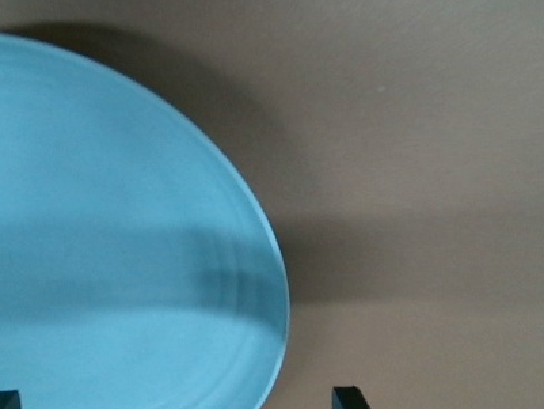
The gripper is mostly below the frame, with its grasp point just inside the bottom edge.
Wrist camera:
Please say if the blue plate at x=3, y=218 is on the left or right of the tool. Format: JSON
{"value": "left"}
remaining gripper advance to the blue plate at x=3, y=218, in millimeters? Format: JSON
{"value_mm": 37}
